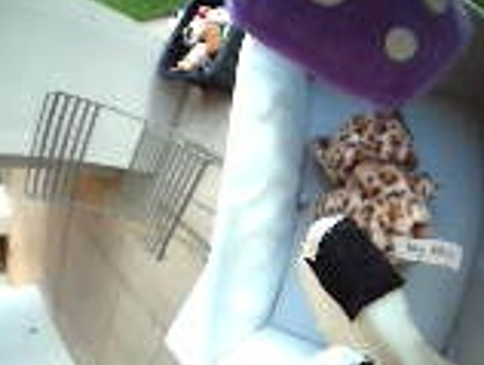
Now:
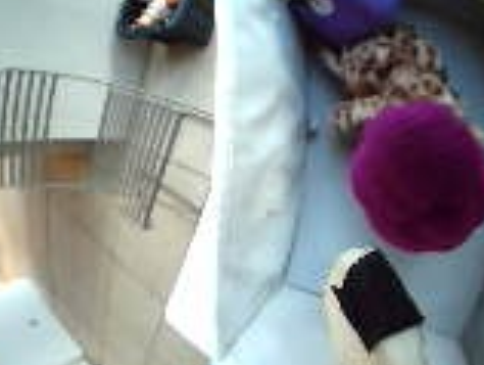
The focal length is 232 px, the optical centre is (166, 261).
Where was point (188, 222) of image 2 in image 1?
[199, 258]
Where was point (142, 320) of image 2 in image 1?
[141, 345]
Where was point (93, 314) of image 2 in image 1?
[94, 333]
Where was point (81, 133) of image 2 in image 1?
[113, 161]
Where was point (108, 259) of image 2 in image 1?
[119, 283]
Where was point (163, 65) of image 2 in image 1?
[197, 110]
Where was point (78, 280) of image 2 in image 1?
[85, 297]
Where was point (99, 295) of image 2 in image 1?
[103, 316]
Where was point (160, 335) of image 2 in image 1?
[157, 362]
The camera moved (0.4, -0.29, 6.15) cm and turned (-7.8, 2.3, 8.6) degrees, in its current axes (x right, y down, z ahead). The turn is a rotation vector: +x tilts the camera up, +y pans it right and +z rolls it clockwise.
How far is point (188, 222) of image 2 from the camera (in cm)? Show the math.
In image 1: (199, 258)
Lens distortion: small
With the camera's turn undone = (199, 258) rotated by (7.8, -2.3, -8.6) degrees = (187, 222)
Parallax in x = 187 − 188 = -1 px, too small to triangulate
Estimated depth ≈ 125.4 cm
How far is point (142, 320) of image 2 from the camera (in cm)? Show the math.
In image 1: (141, 345)
Lens distortion: small
With the camera's turn undone = (141, 345) rotated by (7.8, -2.3, -8.6) degrees = (143, 314)
Parallax in y = 314 − 320 = -6 px, too small to triangulate
Estimated depth ≈ 183.2 cm
